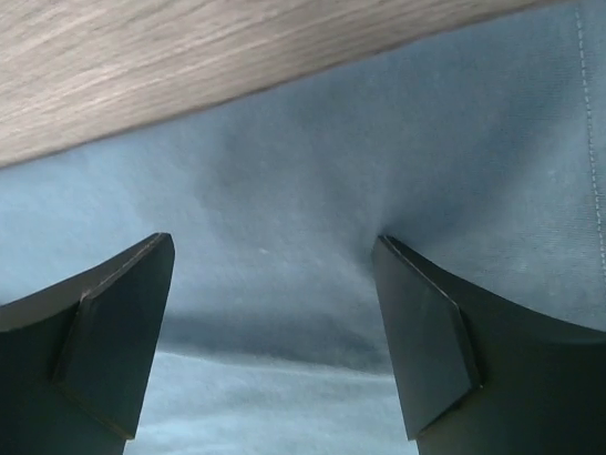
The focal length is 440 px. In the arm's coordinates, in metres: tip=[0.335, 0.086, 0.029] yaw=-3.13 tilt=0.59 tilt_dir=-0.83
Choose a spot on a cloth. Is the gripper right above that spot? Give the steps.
Cloth: at (474, 143)
Going straight down, the gripper lands at: (289, 223)
Offset right in the image ≈ 0.056 m
Offset up in the image ≈ 0.040 m
Image right, in the arm's axes = (cos(yaw), sin(yaw)) = (cos(-3.13), sin(-3.13)) = (-1.000, -0.012)
Image up, in the arm's axes = (-sin(yaw), cos(yaw)) = (0.012, -1.000)
Move = offset right * image right + offset up * image up = 0.056 * (-1.000, -0.012) + 0.040 * (0.012, -1.000) = (-0.056, -0.041) m
Goal = tip + move = (0.335, 0.086) + (-0.056, -0.041) = (0.279, 0.045) m
Distance to move = sqrt((-0.056)^2 + (-0.041)^2) = 0.069 m
Lined up (within 0.02 m)? 0.069 >= 0.02, so no
